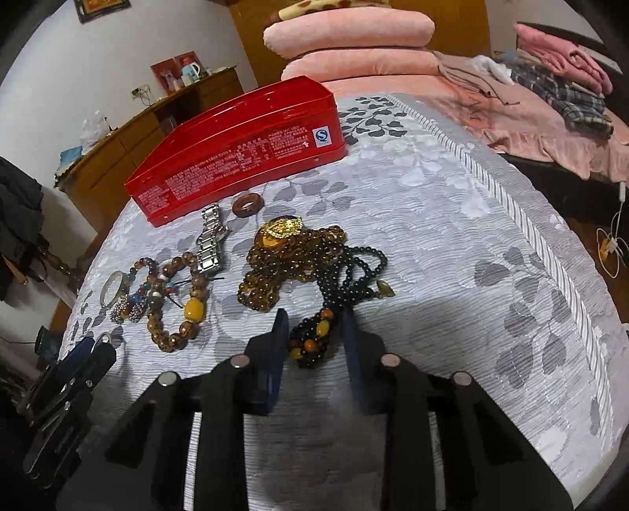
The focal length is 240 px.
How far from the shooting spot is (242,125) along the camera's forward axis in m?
0.185

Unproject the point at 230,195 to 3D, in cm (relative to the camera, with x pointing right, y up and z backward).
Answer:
(-9.0, 6.6, -23.8)

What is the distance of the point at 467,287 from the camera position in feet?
0.379

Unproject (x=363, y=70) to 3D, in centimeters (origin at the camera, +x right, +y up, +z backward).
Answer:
(17.7, 69.8, -68.4)

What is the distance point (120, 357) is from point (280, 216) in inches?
7.23

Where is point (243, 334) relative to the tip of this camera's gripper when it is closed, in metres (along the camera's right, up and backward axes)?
(-0.044, -0.009, -0.005)

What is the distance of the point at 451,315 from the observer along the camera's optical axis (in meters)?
0.109

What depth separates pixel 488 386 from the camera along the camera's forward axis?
7.9cm

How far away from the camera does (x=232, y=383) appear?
66 millimetres

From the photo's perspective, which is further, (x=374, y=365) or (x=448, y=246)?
(x=448, y=246)

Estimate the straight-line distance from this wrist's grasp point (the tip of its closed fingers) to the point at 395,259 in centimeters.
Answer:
6.1

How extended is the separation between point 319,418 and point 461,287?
0.101 metres

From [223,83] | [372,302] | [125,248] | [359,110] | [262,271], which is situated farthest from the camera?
[223,83]

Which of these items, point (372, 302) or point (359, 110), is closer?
point (372, 302)

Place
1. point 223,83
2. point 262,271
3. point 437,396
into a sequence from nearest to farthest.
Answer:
point 437,396 < point 262,271 < point 223,83

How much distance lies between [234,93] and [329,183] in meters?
2.754

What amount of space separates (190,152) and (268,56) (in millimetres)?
4009

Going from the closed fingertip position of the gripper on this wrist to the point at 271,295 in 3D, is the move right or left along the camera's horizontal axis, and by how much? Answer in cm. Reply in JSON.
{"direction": "left", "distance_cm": 2.7}

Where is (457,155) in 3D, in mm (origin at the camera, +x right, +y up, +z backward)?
(141, 102, -194)

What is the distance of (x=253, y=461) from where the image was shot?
0.084m

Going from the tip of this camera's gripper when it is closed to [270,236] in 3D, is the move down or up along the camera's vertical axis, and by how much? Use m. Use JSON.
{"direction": "up", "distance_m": 0.052}

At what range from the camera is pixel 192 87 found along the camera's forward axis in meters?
1.551

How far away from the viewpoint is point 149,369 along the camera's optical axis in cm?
12.9

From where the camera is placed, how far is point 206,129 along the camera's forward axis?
0.363 metres

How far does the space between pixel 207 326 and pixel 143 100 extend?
2.535m

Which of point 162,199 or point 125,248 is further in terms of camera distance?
point 125,248

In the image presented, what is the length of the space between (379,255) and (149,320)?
0.170 m
